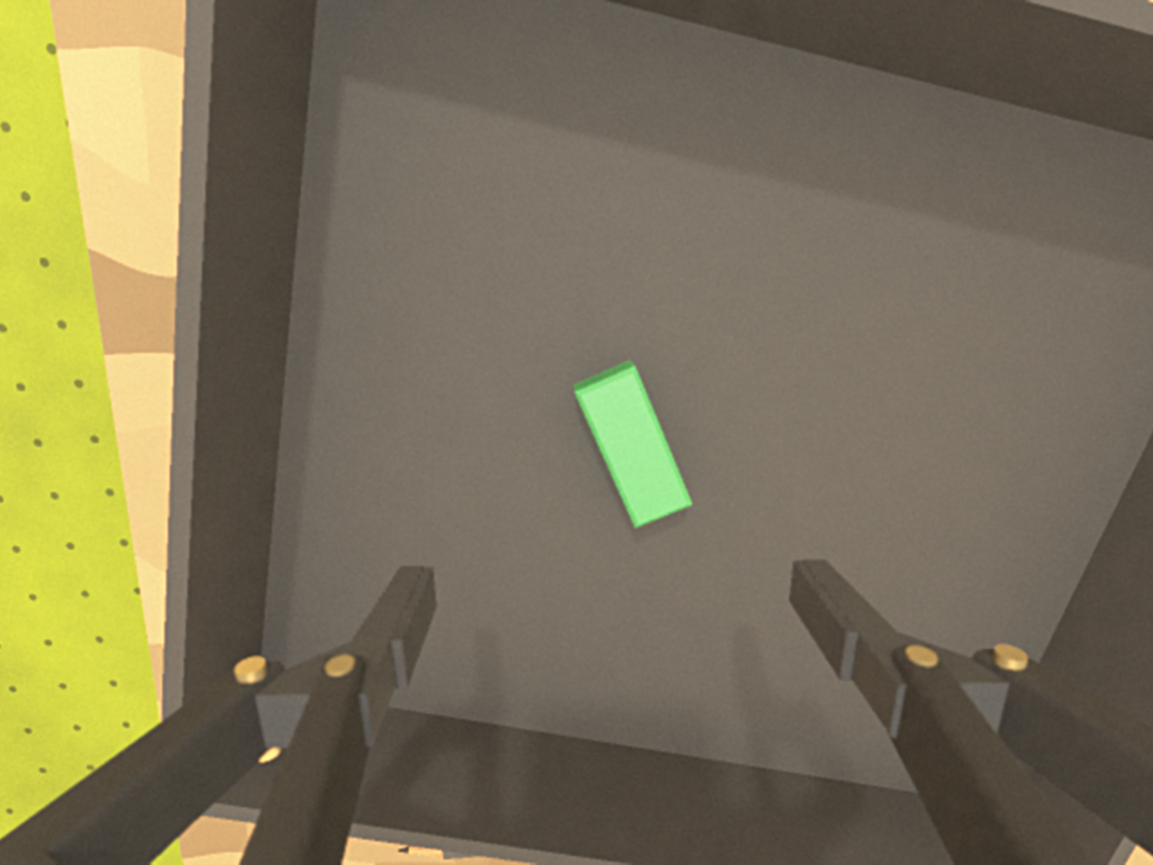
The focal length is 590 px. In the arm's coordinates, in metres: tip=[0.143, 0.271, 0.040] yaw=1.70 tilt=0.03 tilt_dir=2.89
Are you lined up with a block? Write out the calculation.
Block: at (633, 444)
Where the gripper would land: (595, 479)
Gap right in the image: about 0.011 m
Gap up in the image: about 0.018 m
Image right, in the arm's axes = (cos(yaw), sin(yaw)) = (cos(1.70), sin(1.70)) = (-0.129, 0.992)
Image up, in the arm's axes = (-sin(yaw), cos(yaw)) = (-0.992, -0.129)
Move = gap right * image right + gap up * image up = 0.011 * (-0.129, 0.992) + 0.018 * (-0.992, -0.129) = (-0.019, 0.009) m
Goal = tip + move = (0.143, 0.271) + (-0.019, 0.009) = (0.124, 0.280) m
Distance to move = sqrt((-0.019)^2 + 0.009^2) = 0.021 m
Lined up (within 0.02 m)? 0.021 >= 0.02, so no
